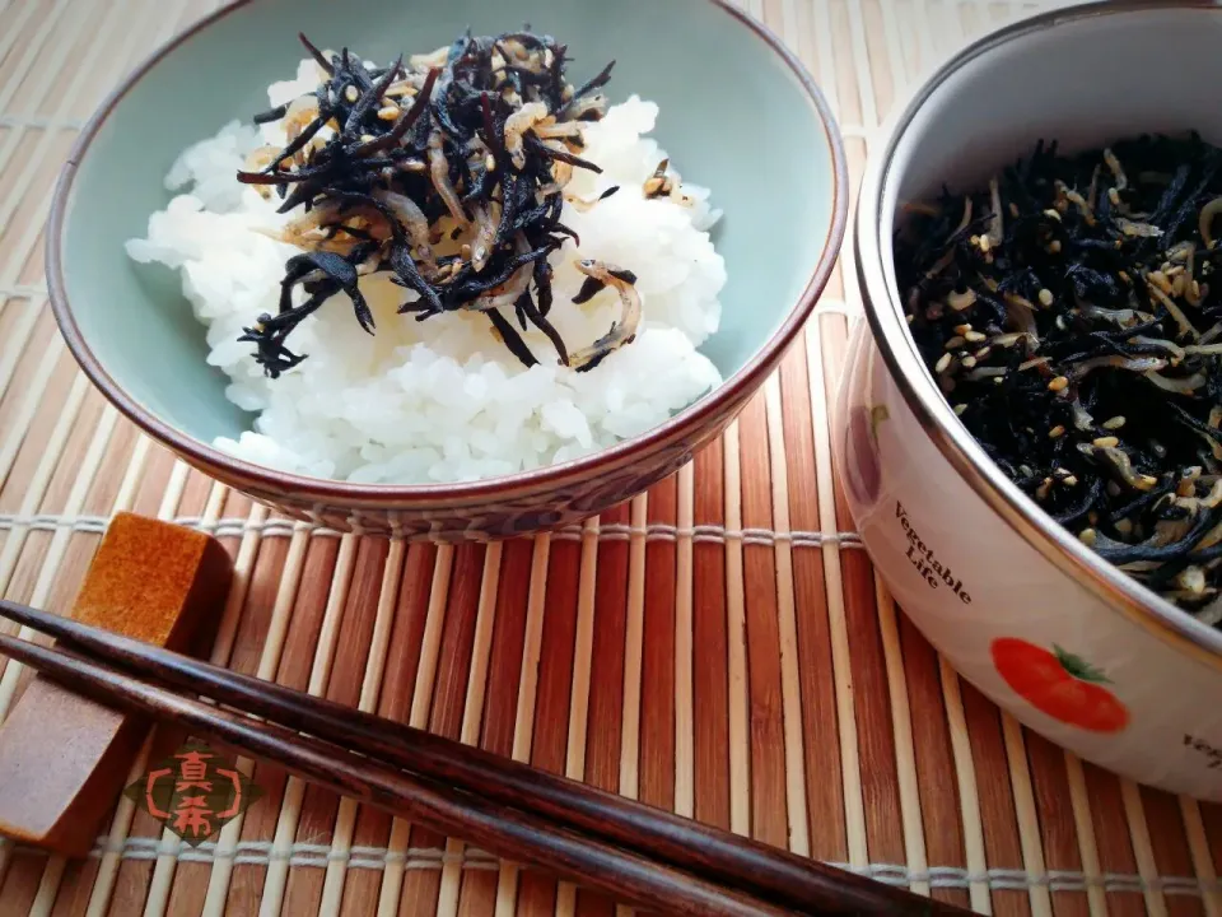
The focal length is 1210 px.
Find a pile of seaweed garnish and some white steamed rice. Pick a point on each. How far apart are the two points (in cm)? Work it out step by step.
Pile of seaweed garnish: pixel (437, 191), depth: about 17.9 cm
White steamed rice: pixel (448, 358), depth: about 17.7 cm
Gap across the image: about 2.5 cm
Depth gap = 17.9 - 17.7 = 0.2 cm
Total distance = sqrt(gap across the image^2 + depth gap^2) = sqrt(2.5^2 + 0.2^2) = 2.5 cm
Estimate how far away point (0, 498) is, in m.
0.202
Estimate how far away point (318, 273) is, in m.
0.179
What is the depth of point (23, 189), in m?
0.238
